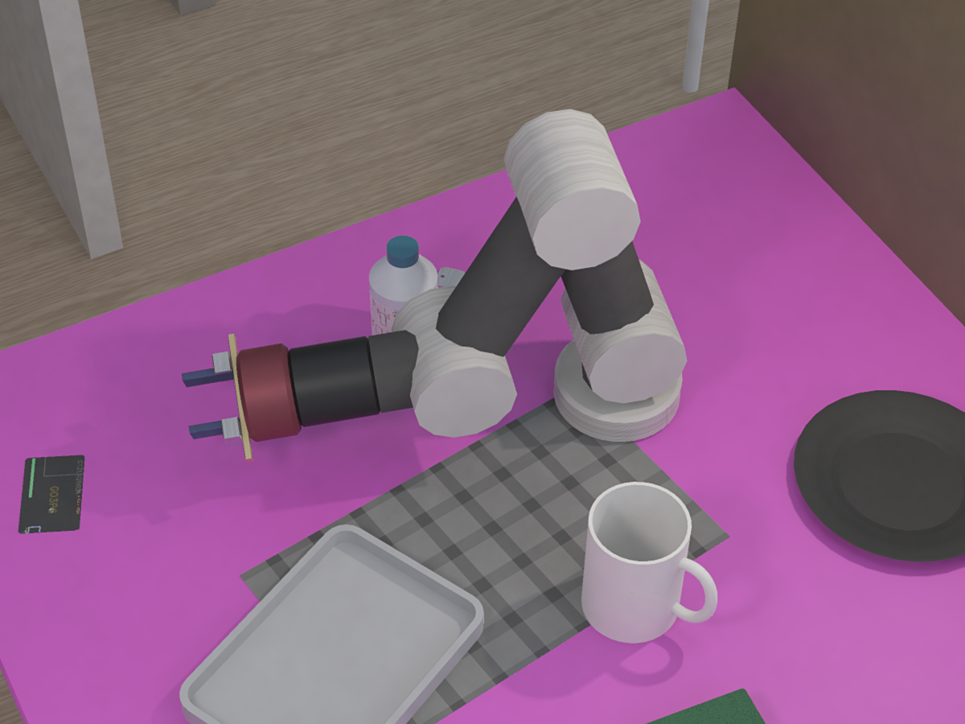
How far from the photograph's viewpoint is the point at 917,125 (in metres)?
1.80

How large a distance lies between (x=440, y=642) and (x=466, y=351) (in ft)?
0.81

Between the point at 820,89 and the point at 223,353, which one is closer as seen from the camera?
the point at 223,353

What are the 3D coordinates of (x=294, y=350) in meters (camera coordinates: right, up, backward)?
(-0.164, 0.010, -1.642)

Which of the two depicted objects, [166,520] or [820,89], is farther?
[820,89]

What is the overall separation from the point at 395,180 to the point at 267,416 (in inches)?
61.86

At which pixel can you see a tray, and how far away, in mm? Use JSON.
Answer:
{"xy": [338, 641], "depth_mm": 1592}

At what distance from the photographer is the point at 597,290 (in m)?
1.62

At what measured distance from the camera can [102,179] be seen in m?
2.91

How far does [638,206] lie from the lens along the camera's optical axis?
6.423 feet

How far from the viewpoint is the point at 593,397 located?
5.692ft

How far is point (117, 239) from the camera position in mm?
3011

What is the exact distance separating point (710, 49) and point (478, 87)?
433 millimetres

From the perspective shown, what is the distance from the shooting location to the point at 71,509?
168.5 cm

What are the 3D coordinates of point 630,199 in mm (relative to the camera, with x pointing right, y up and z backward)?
(119, 131, -1521)

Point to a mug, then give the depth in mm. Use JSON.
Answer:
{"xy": [634, 586], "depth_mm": 1537}

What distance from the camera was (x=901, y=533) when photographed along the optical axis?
167.2 centimetres

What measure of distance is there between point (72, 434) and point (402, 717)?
1.446 ft
